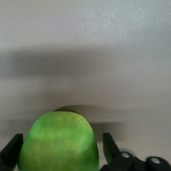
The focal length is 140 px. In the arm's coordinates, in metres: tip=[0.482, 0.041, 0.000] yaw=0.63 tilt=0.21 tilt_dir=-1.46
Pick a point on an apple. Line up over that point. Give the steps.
Apple: at (58, 141)
Where the gripper would land: (64, 132)
Gap right in the image ≈ 0.005 m, ignoring height (the point only appears left of the landing spot because of the viewpoint)
Gap up in the image ≈ 0.030 m, ignoring height (the point only appears below the landing spot because of the viewpoint)
Image right, in the arm's axes = (cos(yaw), sin(yaw)) = (cos(0.63), sin(0.63)) = (0.808, 0.589)
Image up, in the arm's axes = (-sin(yaw), cos(yaw)) = (-0.589, 0.808)
Move = gap right · image right + gap up · image up = 0.005 · (0.808, 0.589) + 0.030 · (-0.589, 0.808) = (-0.014, 0.027) m
Goal = tip + move = (0.482, 0.041) + (-0.014, 0.027) = (0.468, 0.068) m
Distance to move = √((-0.014)² + 0.027²) = 0.030 m
Already lined up (within 0.02 m)? 0.030 ≥ 0.02, so no
